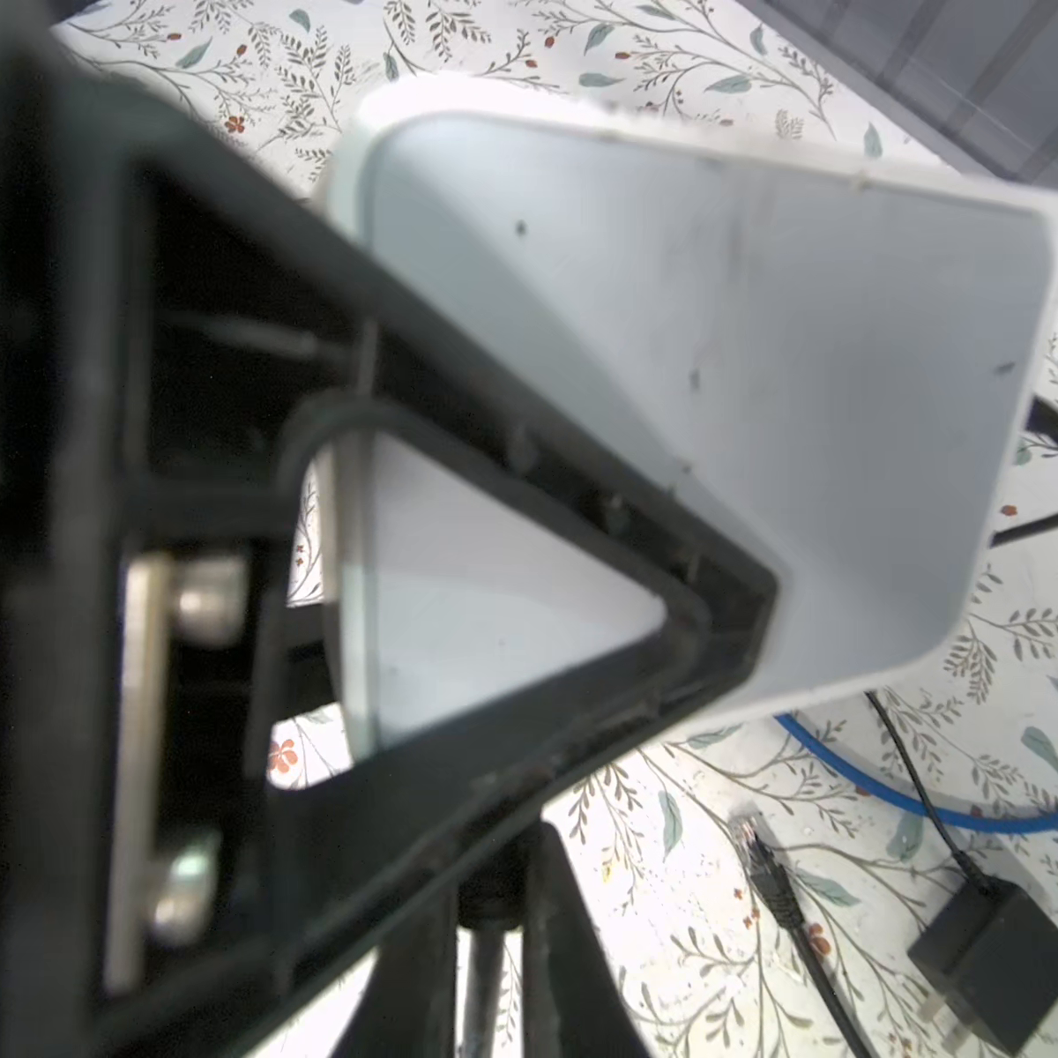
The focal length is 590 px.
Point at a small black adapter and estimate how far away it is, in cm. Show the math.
Location: (991, 953)
Opposite edges: (953, 1012), (1041, 909)
Size in pixels = √((1041 - 953)² + (1012 - 909)²) = 135 px
Physical size ≈ 5.3 cm
Depth = focal length × physical size / size in pixels = 590 × 5.3 / 135 = 23.2 cm
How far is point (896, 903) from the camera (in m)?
0.265
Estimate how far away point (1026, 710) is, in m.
0.289
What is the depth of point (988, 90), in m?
0.389
